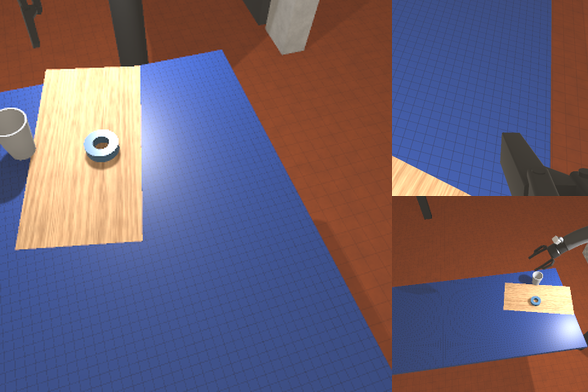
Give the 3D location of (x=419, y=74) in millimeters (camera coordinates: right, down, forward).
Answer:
(-109, -37, 561)

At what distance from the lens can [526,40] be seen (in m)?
0.677

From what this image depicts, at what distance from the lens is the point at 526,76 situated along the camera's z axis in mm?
620

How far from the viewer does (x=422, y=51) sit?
1.942 feet

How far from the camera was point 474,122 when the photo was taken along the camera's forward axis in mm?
533

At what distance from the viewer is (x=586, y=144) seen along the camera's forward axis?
1.467 m

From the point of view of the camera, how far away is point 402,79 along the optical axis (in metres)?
0.545

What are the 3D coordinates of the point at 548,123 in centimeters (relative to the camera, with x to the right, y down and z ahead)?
(8.7, 3.7, 57.1)

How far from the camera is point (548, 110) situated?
0.587m

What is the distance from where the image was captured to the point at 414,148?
0.480 metres

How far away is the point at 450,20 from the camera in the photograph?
65.7 centimetres
